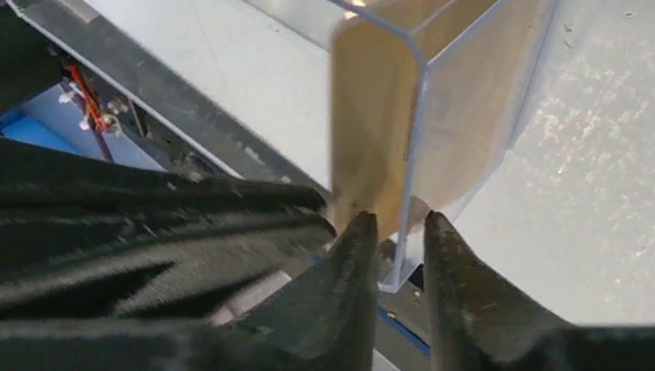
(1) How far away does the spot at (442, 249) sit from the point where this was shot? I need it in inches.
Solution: Close to 4.3 in.
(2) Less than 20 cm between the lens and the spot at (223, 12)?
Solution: No
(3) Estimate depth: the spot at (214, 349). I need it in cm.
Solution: Approximately 3.5 cm.
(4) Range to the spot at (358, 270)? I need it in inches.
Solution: Maybe 4.0 in.
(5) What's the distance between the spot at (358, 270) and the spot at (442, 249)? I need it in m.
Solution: Around 0.018 m.
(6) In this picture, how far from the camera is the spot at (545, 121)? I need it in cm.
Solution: The camera is 16.5 cm from the spot at (545, 121).
